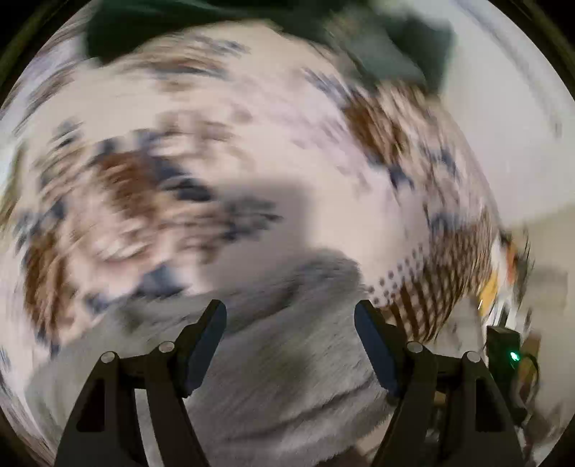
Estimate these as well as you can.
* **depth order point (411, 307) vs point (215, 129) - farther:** point (411, 307)
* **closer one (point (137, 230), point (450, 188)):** point (137, 230)
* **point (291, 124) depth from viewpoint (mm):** 291
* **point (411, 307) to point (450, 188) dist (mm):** 272
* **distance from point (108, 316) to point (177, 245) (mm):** 134
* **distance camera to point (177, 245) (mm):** 231
